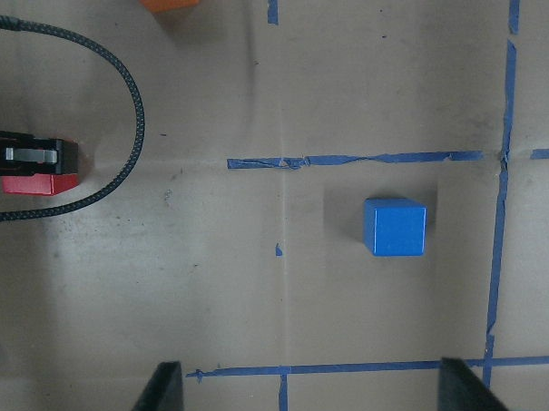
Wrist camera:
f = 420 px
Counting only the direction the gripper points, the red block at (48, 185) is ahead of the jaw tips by 9.3 inches.
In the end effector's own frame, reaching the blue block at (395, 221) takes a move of 3.9 inches to the right, 1.1 inches up and 9.7 inches forward.
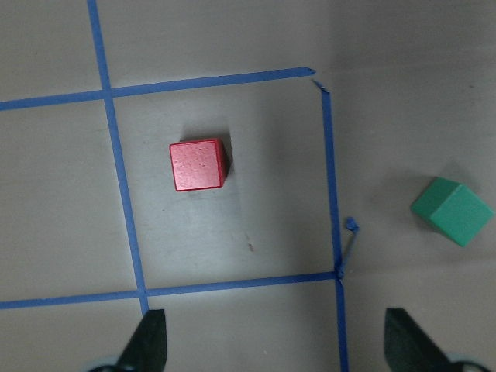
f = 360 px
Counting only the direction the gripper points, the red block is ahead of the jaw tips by 8.2 inches.
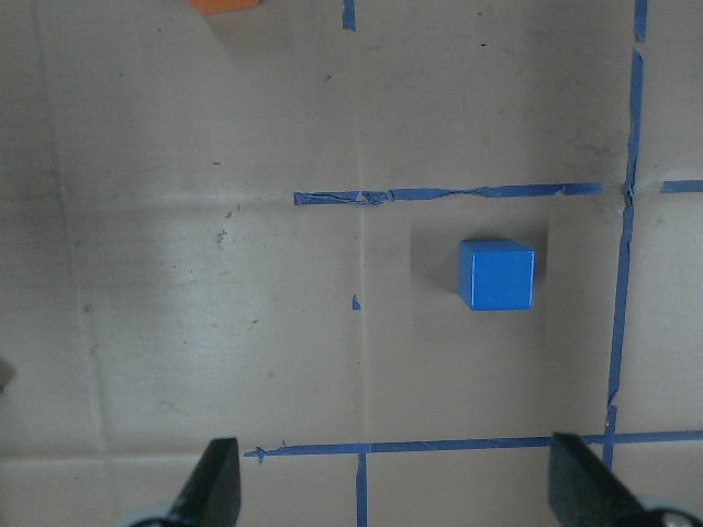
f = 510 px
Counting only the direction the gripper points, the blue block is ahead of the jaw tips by 9.7 inches.
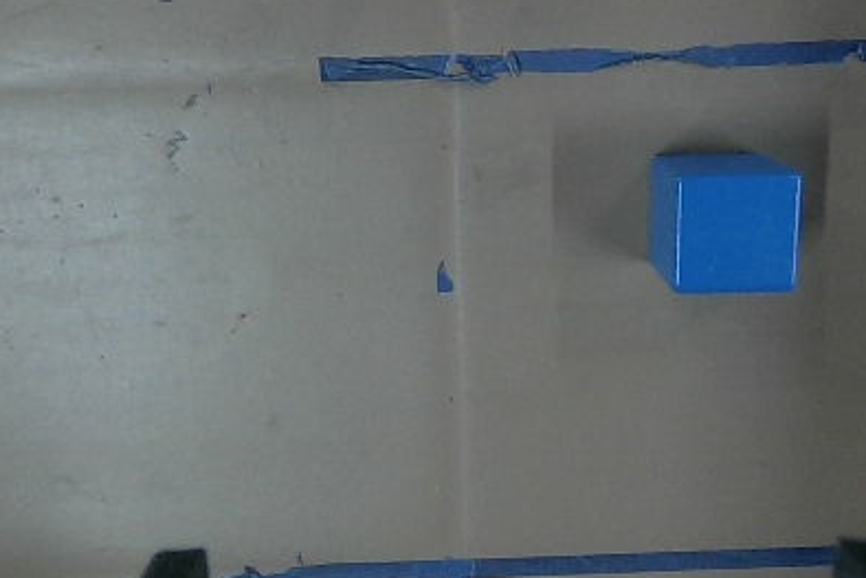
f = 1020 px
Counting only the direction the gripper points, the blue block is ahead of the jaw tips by 9.7 inches.
